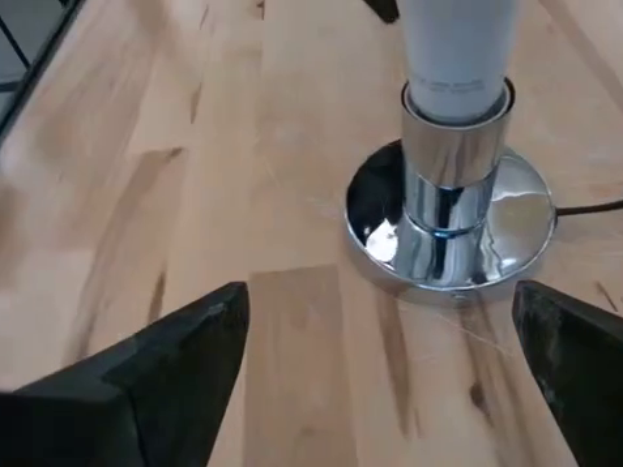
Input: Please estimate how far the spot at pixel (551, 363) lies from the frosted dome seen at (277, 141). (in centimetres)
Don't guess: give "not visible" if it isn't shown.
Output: not visible
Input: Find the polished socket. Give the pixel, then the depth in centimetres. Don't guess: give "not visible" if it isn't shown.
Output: (452, 206), 18.2cm
